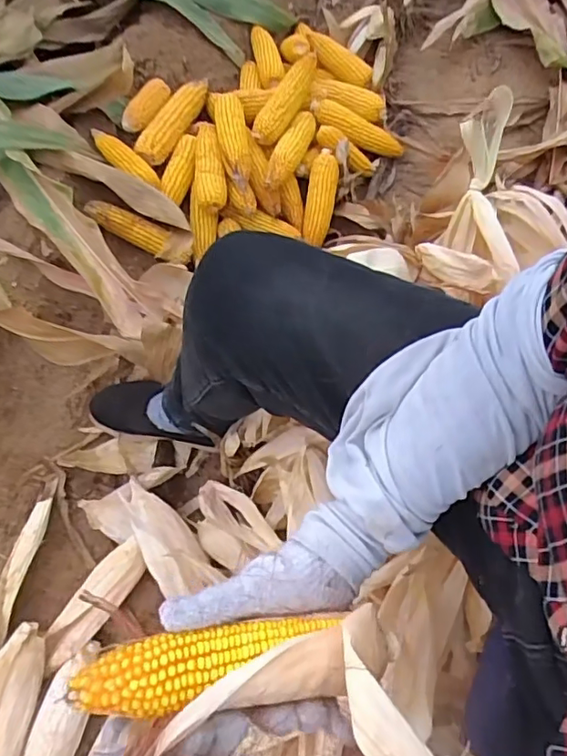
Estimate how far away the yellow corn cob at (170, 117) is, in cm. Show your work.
Opposite edges: (204, 80), (144, 159)
True size ≈ 19.0 cm
Size in pixels = √((204 - 144)² + (159 - 80)²) = 99 px
Focal length ≈ 560 px
Depth = focal length × true size / size in pixels = 560 × 19.0 / 99 = 107.5 cm
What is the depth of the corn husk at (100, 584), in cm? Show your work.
Opposite edges: (139, 547), (45, 661)
True size ≈ 20.2 cm
Size in pixels = √((139 - 45)² + (661 - 547)²) = 148 px
Depth = focal length × true size / size in pixels = 560 × 20.2 / 148 = 76.4 cm
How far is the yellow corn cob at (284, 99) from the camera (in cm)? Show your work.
Opposite edges: (316, 59), (257, 141)
True size ≈ 19.2 cm
Size in pixels = √((316 - 257)² + (141 - 59)²) = 101 px
Depth = focal length × true size / size in pixels = 560 × 19.2 / 101 = 106.5 cm
